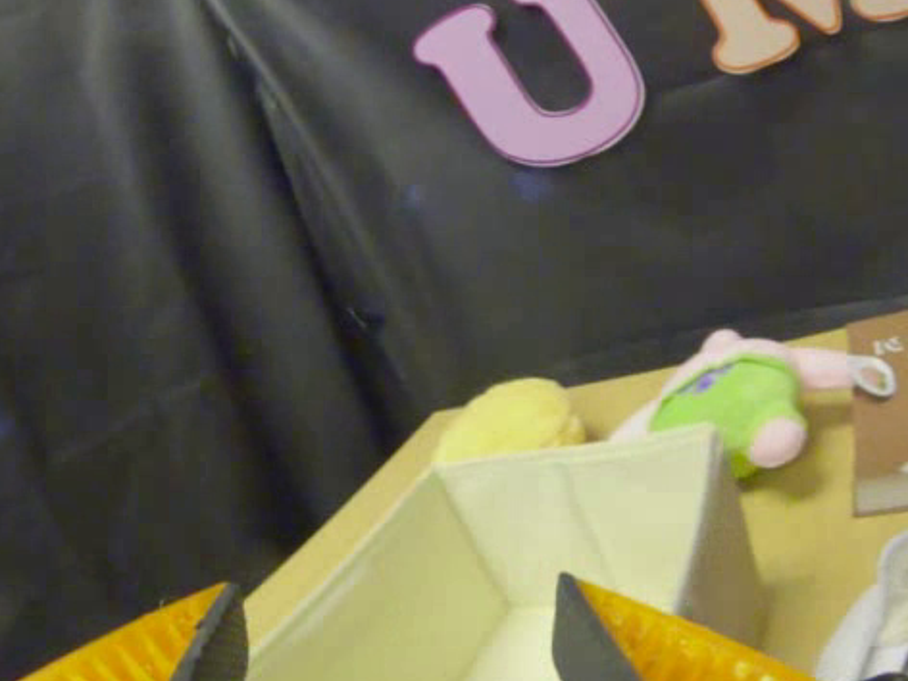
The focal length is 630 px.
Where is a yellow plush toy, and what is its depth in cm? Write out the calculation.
Pixel: (508, 416)
Edge pixels: (446, 427), (573, 408)
Size in the image = √((573 − 446)² + (427 − 408)²) = 128 px
Real size ≈ 13.2 cm
Depth = focal length × real size / size in the image = 630 × 13.2 / 128 = 65.0 cm
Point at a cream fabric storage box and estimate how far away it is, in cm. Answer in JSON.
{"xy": [635, 506], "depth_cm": 32.4}
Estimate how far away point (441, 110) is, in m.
0.919
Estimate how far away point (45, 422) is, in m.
0.742
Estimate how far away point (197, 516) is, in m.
0.873
